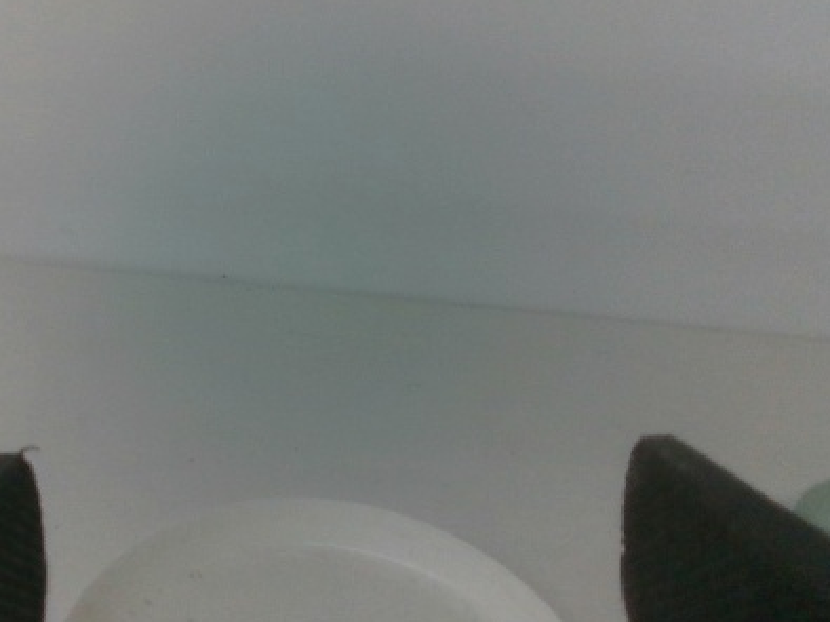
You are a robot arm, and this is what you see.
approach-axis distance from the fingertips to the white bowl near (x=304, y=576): 22.5 cm
